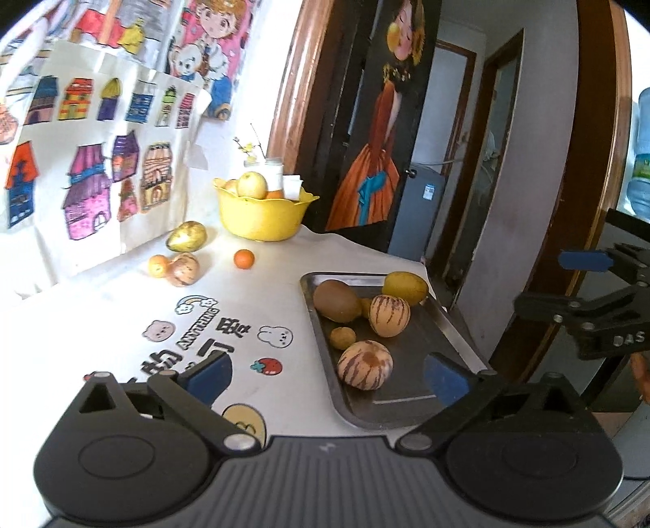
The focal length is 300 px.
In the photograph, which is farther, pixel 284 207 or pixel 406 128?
pixel 406 128

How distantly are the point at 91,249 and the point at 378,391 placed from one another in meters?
0.372

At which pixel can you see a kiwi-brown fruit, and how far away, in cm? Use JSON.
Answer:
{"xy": [336, 301], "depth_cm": 36.9}

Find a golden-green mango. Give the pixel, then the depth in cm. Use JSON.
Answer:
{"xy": [187, 236], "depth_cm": 45.5}

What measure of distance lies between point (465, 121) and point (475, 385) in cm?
265.2

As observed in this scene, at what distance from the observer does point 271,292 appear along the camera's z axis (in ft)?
1.381

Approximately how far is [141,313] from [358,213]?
3.337ft

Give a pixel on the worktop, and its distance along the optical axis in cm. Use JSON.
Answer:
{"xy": [280, 291], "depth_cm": 42.9}

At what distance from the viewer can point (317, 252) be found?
601 millimetres

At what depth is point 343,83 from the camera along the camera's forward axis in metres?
0.774

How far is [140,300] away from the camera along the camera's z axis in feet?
1.061

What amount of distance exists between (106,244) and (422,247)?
206.8cm

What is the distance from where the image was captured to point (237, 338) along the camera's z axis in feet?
1.033

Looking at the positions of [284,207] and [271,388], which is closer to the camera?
[271,388]

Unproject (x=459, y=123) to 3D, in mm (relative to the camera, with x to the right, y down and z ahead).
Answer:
(1091, -1322, 2089)

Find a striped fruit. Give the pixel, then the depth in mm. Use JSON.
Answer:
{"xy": [184, 269], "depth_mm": 359}

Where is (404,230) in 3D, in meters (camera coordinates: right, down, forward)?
(0.521, -0.354, 2.012)

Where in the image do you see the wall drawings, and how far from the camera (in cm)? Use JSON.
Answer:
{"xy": [100, 171], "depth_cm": 26.8}

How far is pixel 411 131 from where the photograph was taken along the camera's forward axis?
134.7 cm

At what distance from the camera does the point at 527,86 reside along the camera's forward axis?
3.587 ft

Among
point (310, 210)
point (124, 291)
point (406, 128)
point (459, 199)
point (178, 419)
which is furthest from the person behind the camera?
point (459, 199)

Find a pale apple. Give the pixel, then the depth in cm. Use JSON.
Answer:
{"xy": [252, 184], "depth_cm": 48.4}

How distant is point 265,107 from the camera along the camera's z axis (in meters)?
0.604
